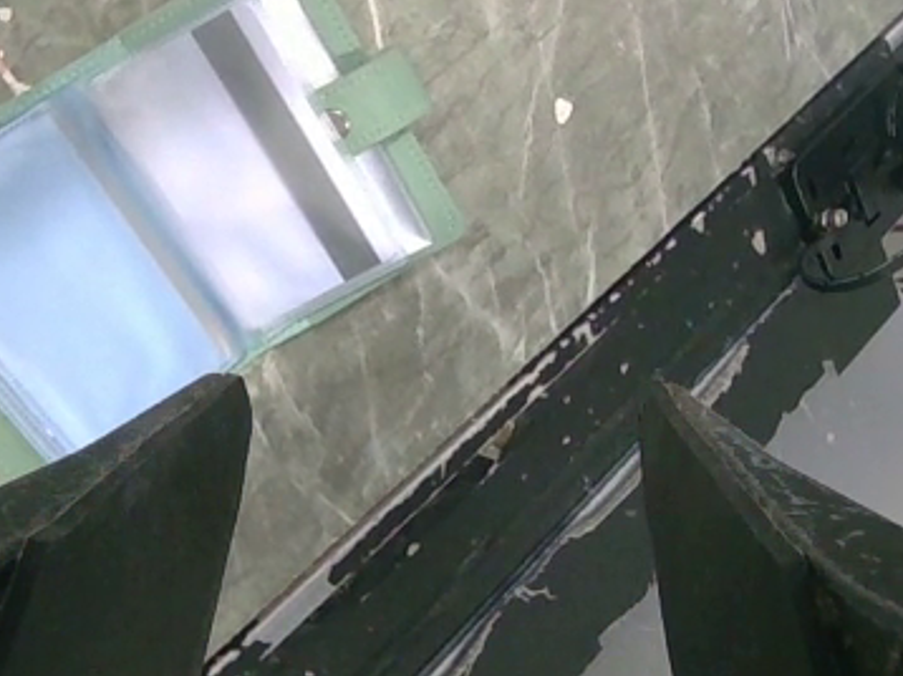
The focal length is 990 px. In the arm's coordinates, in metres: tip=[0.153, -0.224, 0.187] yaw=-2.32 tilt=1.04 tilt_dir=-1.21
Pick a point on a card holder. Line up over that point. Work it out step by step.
Card holder: pixel (200, 190)
Where the gripper would land: (142, 351)
Offset right in the picture: about 0.014 m
Offset up in the picture: about 0.046 m
Picture right, in the arm's axes = (cos(yaw), sin(yaw)) = (cos(-2.32), sin(-2.32)) = (-0.681, -0.732)
Picture up, in the arm's axes = (-sin(yaw), cos(yaw)) = (0.732, -0.681)
Move = offset right * picture right + offset up * picture up = 0.014 * (-0.681, -0.732) + 0.046 * (0.732, -0.681) = (0.024, -0.042) m
New position = tip + move = (0.153, -0.224) + (0.024, -0.042) = (0.177, -0.266) m
Length of the move = sqrt(0.024^2 + (-0.042)^2) = 0.048 m
Already lined up (within 0.02 m)? 0.048 >= 0.02, so no
